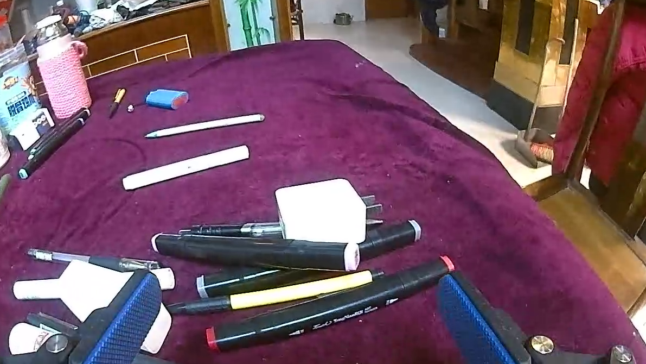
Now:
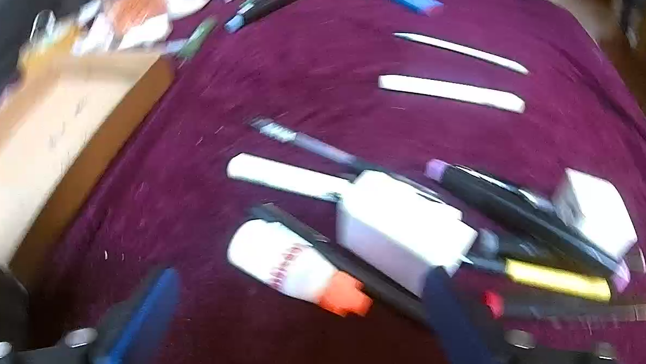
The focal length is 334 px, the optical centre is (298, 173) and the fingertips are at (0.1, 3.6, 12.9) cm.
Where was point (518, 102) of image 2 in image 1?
[247, 149]
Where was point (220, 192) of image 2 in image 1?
[15, 313]
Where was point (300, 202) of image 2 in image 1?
[54, 305]
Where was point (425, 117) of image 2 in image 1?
[159, 200]
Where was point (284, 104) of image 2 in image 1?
[52, 232]
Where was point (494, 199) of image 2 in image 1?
[196, 247]
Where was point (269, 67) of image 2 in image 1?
[43, 204]
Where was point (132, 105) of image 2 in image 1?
out of view
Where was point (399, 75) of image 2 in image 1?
[140, 172]
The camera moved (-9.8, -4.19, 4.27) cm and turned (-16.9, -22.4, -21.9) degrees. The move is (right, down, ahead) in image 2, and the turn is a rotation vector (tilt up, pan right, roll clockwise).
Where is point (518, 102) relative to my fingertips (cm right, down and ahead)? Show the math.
Match in image 1: (247, 149)
Lens distortion: too large to triangulate
Depth by eye ≈ 24.5 cm
Right of the camera ≈ 19.6 cm
Down from the camera ≈ -6.4 cm
From the fingertips = (right, down, depth) − fingertips = (19.6, -6.4, 24.5) − (0.1, 3.6, 12.9) = (19.5, -10.0, 11.6) cm
Between the fingers? no
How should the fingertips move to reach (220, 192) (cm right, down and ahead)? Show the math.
Match in image 1: (15, 313)
Lens distortion: too large to triangulate
Depth by eye ≈ 21.5 cm
Right of the camera = (x − centre x) × depth ÷ focal length = (220 − 298) × 21.5 ÷ 334 = -5.0 cm
Down from the camera = (y − centre y) × depth ÷ focal length = (192 − 173) × 21.5 ÷ 334 = 1.2 cm
From the fingertips = (right, down, depth) − fingertips = (-5.0, 1.2, 21.5) − (0.1, 3.6, 12.9) = (-5.1, -2.4, 8.6) cm
Between the fingers? no
